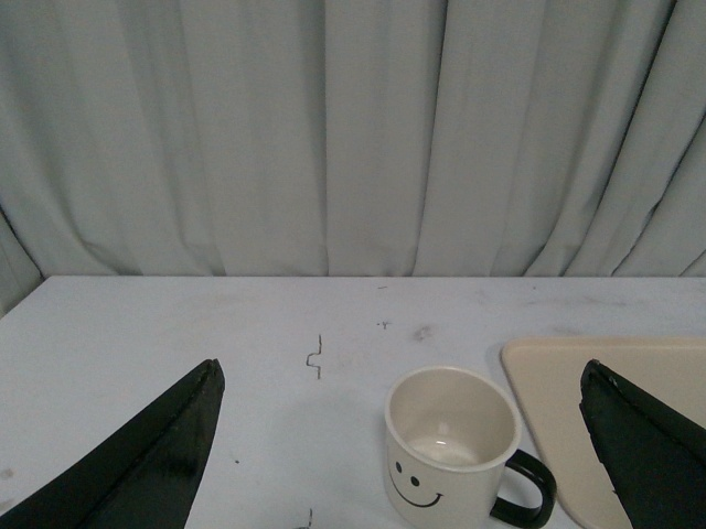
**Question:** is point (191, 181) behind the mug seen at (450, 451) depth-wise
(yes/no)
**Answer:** yes

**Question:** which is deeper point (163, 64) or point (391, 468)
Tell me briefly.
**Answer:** Point (163, 64) is the more distant one.

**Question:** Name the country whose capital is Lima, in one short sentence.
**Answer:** Lima is the capital of Peru.

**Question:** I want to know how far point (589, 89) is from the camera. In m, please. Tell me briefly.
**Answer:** I'd say 0.474 m.

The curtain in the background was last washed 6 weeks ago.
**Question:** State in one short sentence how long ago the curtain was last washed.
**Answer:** The curtain was last washed 6 weeks ago.

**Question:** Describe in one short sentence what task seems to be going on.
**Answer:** A gripper seems to be approaching a cup, perhaps to pick it up.

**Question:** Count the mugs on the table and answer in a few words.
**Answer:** Just one mug.

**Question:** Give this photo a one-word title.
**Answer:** Tabletop

